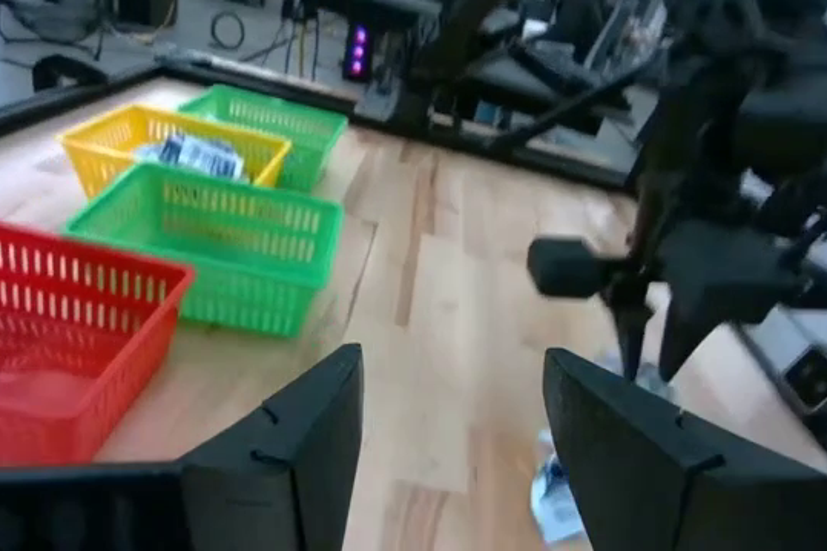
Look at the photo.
- lateral correction for the yellow bin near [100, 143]: Left
- hand-cam up/down offset from the gripper axis to the yellow bin: 0.8 in up
- the yellow bin forward separation from the jaw tips along the approach axis: 13.6 in
